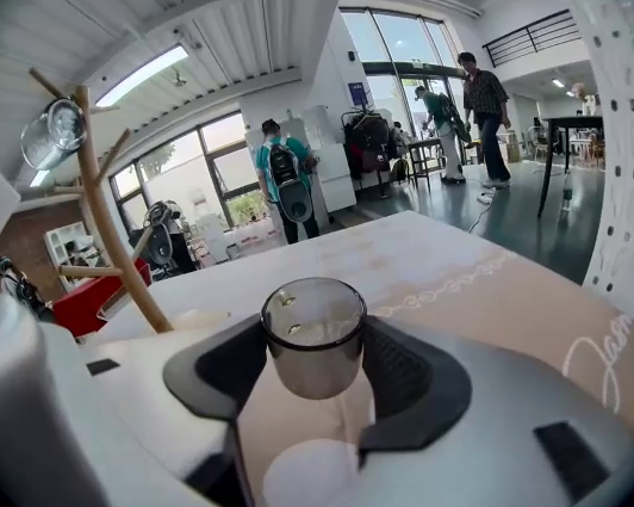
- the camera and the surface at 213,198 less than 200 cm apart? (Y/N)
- N
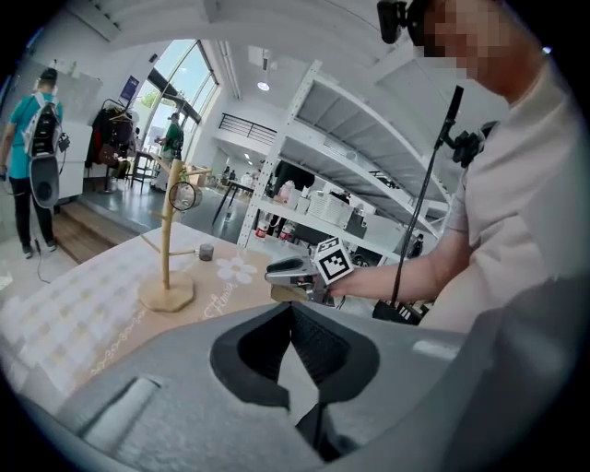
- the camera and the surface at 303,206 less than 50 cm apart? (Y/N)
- N
